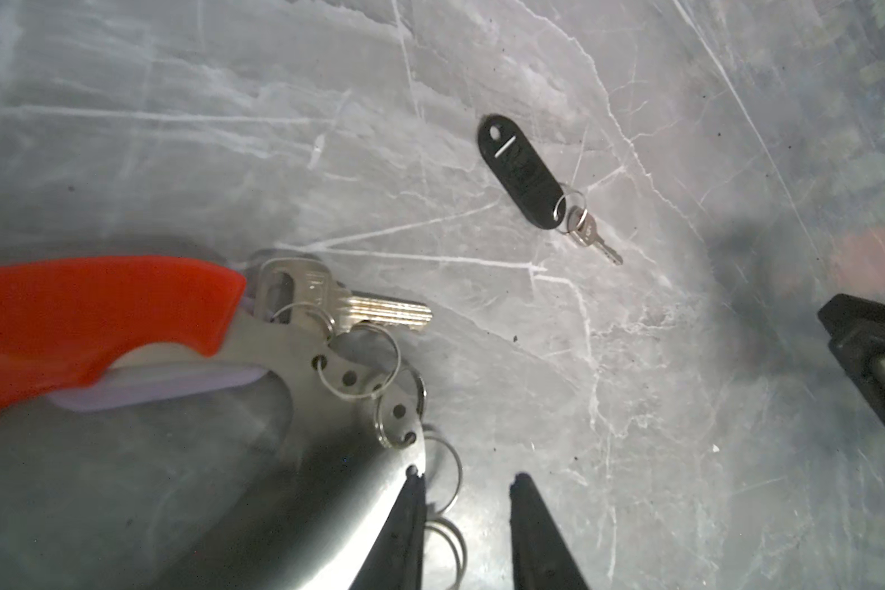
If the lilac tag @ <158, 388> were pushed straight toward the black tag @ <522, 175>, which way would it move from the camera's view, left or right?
right
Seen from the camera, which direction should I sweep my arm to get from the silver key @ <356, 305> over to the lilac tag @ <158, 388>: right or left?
left
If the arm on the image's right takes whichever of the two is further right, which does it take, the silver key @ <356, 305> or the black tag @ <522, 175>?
the black tag
